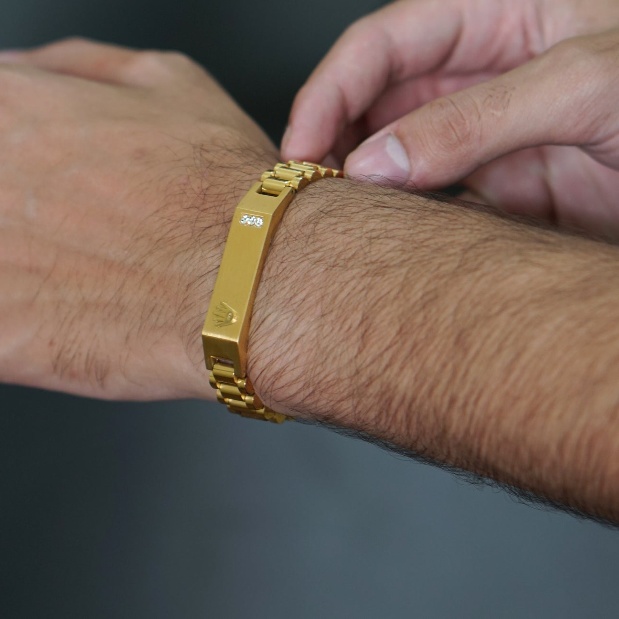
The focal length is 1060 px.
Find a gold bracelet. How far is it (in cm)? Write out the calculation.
Pixel: (245, 283)
Endpoints: (220, 401), (279, 164)
Size in the image = sqrt((279 - 220)**2 + (401 - 164)**2) = 244 px
True size ~ 6.0 cm
Distance from the camera = focal length * true size / size in the image = 1060 * 6.0 / 244 = 26.1 cm
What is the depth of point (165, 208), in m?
0.295
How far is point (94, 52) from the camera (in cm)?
36.5
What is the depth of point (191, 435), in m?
0.356
